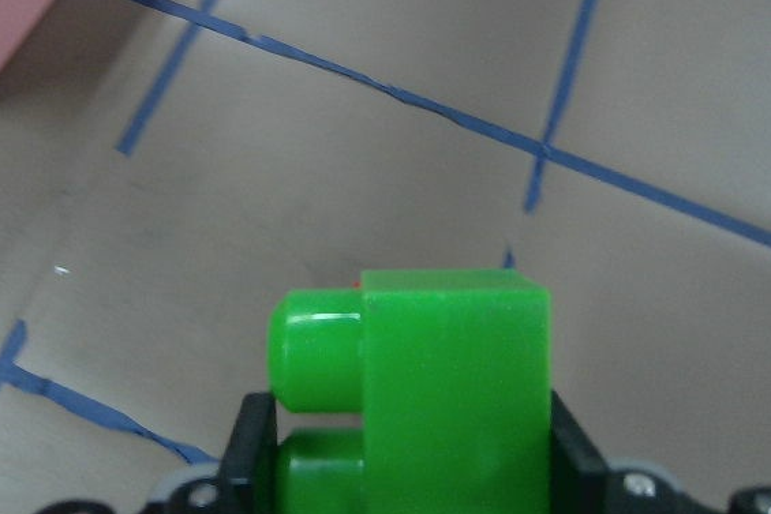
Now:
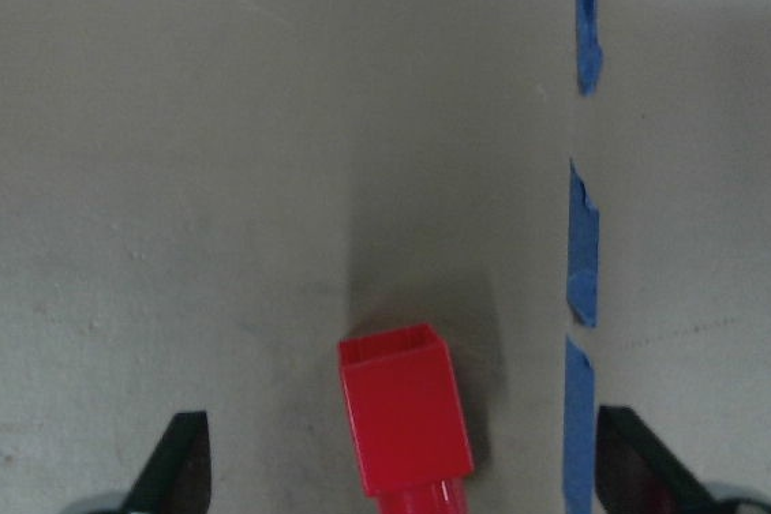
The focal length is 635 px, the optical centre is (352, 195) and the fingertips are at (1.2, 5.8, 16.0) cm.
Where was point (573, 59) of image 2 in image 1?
[524, 193]
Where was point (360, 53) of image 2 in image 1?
[415, 155]
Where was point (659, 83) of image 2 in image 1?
[568, 222]
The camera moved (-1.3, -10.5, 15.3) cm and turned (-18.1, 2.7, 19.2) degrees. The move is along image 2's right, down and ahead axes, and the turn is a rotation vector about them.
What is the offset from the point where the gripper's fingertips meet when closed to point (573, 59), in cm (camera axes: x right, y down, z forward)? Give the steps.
Same point in image 1: (524, 193)
Lens distortion: small
Corrected for the turn = (524, 193) rotated by (18.1, -2.7, -19.2) degrees = (457, -66)
Shift in y = -66 - 59 = -125 px
Pixels from centre = -66 - 195 = -261 px
Depth = (focal length * move down - pixels from centre * move ahead) / shift = (635 * (-10.5) - (-261) * 15.3) / (-125) = (-6667.5 - (-3993.3)) / (-125) = -2674.2 / (-125) = 21.4 cm
Right of the camera = (x - centre x) * depth / focal length = (573 - 352) * 21.4 / 635 = 7.4 cm
Down from the camera = (y - centre y) * depth / focal length = (59 - 195) * 21.4 / 635 = -4.6 cm
Offset = (right, down, depth) - fingertips = (7.4, -4.6, 21.4) - (1.2, 5.8, 16.0) = (6.2, -10.4, 5.4) cm
Would closing now pinch that exact spot? no
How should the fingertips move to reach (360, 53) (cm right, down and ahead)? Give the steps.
Same point in image 1: (415, 155)
Lens distortion: small
Corrected for the turn = (415, 155) rotated by (18.1, -2.7, -19.2) degrees = (336, -69)
Shift in y = -69 - 53 = -122 px
Pixels from centre = -69 - 195 = -264 px
Depth = (focal length * move down - pixels from centre * move ahead) / shift = (635 * (-10.5) - (-264) * 15.3) / (-122) = (-6667.5 - (-4039.2)) / (-122) = -2628.3 / (-122) = 21.5 cm
Right of the camera = (x - centre x) * depth / focal length = (360 - 352) * 21.5 / 635 = 0.3 cm
Down from the camera = (y - centre y) * depth / focal length = (53 - 195) * 21.5 / 635 = -4.8 cm
Offset = (right, down, depth) - fingertips = (0.3, -4.8, 21.5) - (1.2, 5.8, 16.0) = (-0.9, -10.6, 5.5) cm
Would closing now pinch that exact spot? no
